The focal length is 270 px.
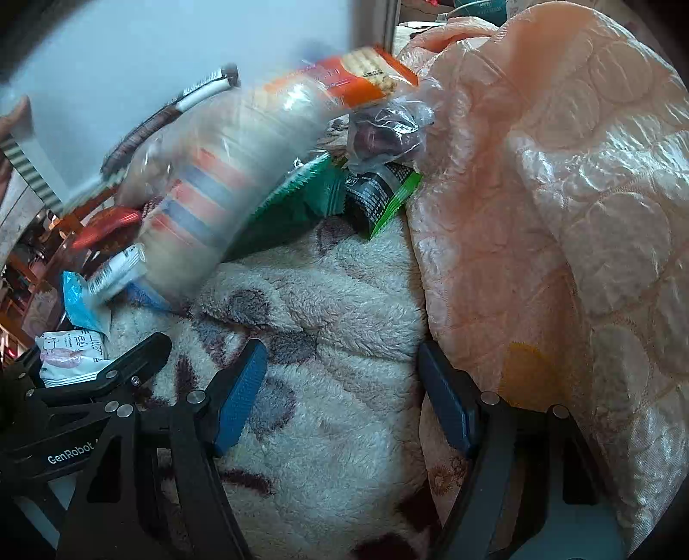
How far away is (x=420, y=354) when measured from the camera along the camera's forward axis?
106mm

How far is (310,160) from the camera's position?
15.3 cm

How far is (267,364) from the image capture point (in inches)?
4.46

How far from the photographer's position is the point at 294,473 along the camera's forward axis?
85 mm

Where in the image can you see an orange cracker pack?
[358, 78]

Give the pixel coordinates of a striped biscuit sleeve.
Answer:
(207,203)

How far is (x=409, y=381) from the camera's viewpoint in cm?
10.6

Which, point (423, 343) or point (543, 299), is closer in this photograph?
point (543, 299)

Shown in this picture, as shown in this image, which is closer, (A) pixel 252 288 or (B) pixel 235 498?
(B) pixel 235 498

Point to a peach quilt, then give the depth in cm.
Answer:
(560,216), 6.3 cm

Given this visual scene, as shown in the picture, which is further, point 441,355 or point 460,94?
point 460,94

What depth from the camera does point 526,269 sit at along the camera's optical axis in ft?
0.31

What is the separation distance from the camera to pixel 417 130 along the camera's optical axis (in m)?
0.16

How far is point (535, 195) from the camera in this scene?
7.5cm

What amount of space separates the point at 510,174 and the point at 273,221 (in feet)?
0.43

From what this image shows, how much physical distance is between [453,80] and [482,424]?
0.19m

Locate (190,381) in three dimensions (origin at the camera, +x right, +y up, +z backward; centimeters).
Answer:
(-7.6, -5.0, -11.2)

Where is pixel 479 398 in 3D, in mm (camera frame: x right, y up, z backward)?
(45, -38, -72)

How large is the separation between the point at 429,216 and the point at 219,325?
13.3 centimetres

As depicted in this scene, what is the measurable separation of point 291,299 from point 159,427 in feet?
0.27
